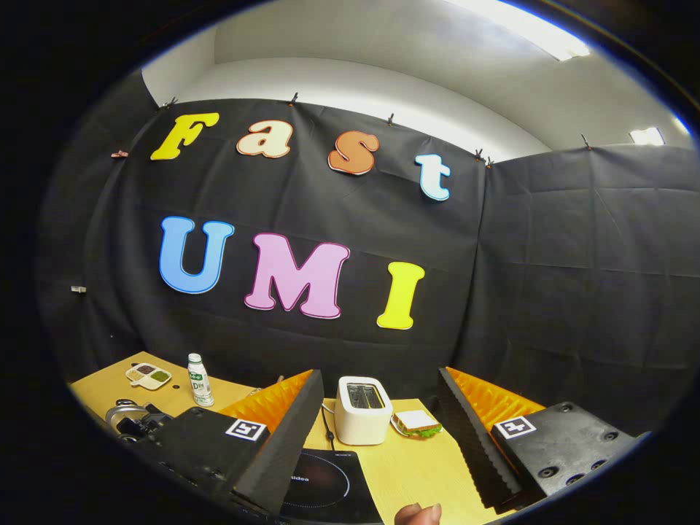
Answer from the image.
What distance is the surface at (299, 255) from the camera at?
~87.9 centimeters.
Say the depth of the surface at (496, 211).
~102.4 centimeters.
how far is the surface at (496, 211) from the surface at (321, 198) in real life
~88.3 centimeters.
What's the z-distance of the surface at (266, 290) from the camera?
~83.0 centimeters.
Judging by depth only, is the surface at (340, 170) nearer to the viewer than the surface at (345, 394)? (Y/N)
N.
Looking at this photo, what's the depth of the surface at (467, 269)?
~103.5 centimeters.
Measure how far the surface at (345, 394) and the surface at (340, 170) are from each other.
~95.6 centimeters.
How far does the camera sit from the surface at (321, 198)?
~92.8 centimeters.
